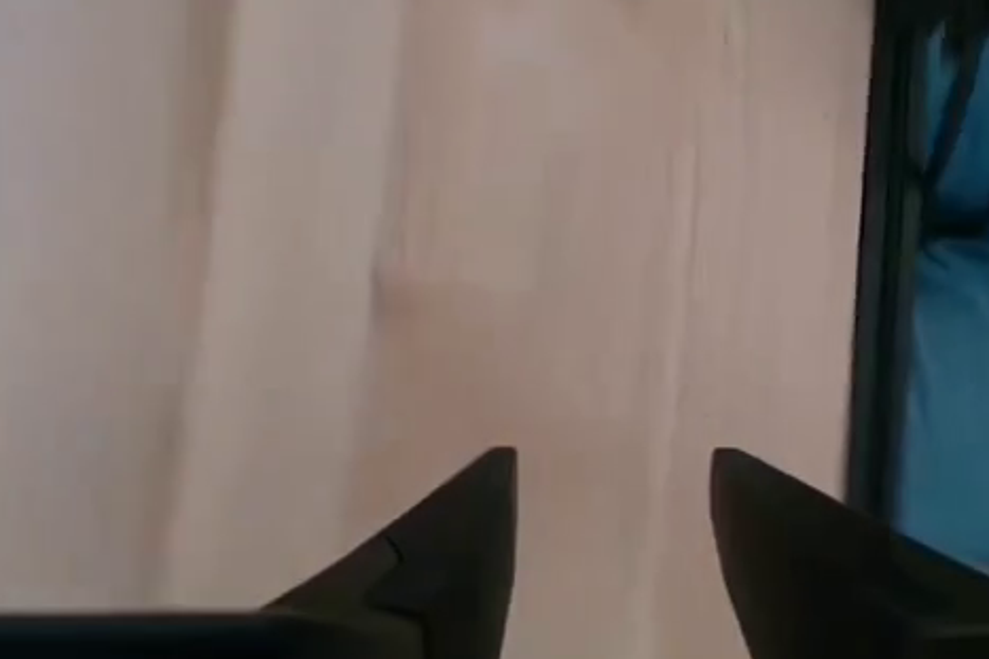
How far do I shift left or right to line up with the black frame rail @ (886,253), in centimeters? I need to move sideways to line up with the black frame rail @ (886,253), and the move is 9.6 cm to the right.
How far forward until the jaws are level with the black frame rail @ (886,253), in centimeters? Measured along the approach axis, the fingertips are short of the black frame rail @ (886,253) by 12.3 cm.
